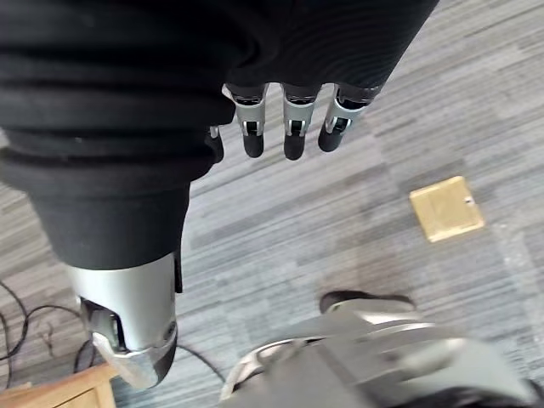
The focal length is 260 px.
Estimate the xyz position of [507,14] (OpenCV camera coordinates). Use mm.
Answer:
(574, -468, 583)

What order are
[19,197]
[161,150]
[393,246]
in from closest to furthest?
[161,150], [393,246], [19,197]

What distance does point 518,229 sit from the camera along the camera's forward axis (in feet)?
1.63

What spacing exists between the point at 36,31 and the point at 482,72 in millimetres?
798

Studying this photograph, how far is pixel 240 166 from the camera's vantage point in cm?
67.4

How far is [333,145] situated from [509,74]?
67.3cm

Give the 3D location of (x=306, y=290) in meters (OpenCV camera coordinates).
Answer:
(0.092, 0.174, 0.571)

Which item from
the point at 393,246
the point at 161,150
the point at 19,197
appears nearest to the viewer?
the point at 161,150

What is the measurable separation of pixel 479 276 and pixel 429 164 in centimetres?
24.6

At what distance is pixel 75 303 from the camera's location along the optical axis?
2.377 ft

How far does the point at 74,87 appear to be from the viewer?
0.04m

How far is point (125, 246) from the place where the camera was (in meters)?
0.06

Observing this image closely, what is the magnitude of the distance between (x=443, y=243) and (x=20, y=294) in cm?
118.2

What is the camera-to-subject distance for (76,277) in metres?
0.07

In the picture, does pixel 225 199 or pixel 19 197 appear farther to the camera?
pixel 19 197

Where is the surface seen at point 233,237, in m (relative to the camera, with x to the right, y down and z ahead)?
(-0.079, 0.063, 0.638)

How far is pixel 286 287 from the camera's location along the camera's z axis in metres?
0.58

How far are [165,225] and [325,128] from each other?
0.14 metres

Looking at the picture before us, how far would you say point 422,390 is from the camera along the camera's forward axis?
173 mm

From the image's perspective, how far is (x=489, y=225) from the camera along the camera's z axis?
509 millimetres

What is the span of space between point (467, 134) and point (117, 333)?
0.70 meters

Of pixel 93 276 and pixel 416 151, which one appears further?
pixel 416 151

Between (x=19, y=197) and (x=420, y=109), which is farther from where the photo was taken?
(x=19, y=197)
